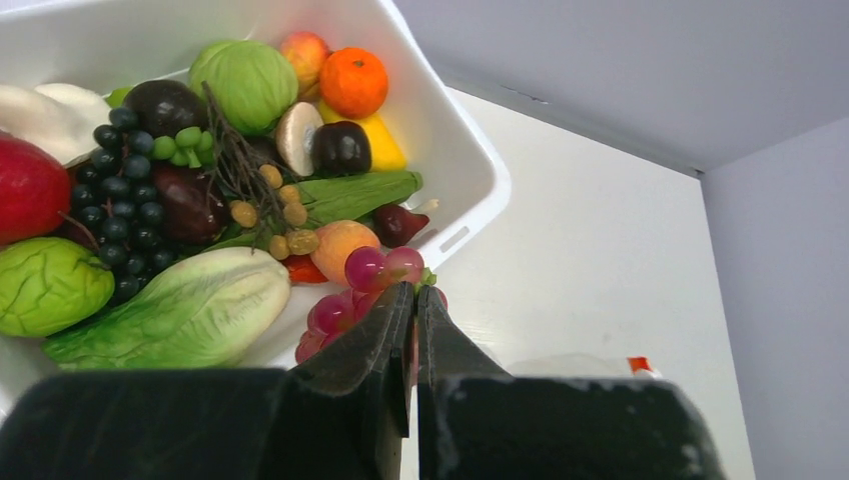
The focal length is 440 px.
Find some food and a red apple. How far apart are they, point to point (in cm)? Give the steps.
Food: pixel (57, 284), depth ~ 28.0 cm
Red apple: pixel (33, 175), depth ~ 27.5 cm
Difference in the image plane ~ 7.1 cm
Depth difference = 28.0 - 27.5 = 0.5 cm
Total distance = sqrt(difference in the image plane**2 + depth difference**2) = sqrt(7.1**2 + 0.5**2) = 7.1 cm
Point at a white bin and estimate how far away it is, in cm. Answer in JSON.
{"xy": [107, 44], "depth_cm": 35.4}
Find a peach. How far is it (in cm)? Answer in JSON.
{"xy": [304, 49], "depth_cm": 46.2}
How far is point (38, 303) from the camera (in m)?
0.275
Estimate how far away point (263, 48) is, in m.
0.412
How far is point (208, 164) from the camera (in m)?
0.389
